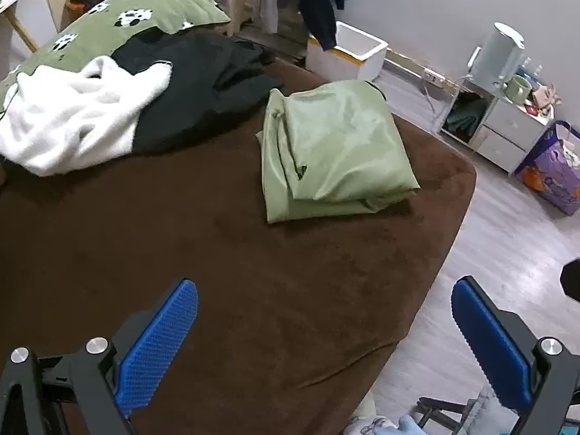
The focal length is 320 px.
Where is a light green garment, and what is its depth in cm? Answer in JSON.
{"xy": [337, 145], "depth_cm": 61.1}
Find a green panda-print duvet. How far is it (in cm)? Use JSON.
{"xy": [133, 19], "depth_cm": 77.1}
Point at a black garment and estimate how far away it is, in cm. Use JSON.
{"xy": [200, 86], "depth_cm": 69.1}
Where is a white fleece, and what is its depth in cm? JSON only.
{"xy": [71, 115], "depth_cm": 54.1}
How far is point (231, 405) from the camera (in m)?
0.401
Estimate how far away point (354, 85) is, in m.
0.720
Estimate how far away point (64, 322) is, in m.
0.418
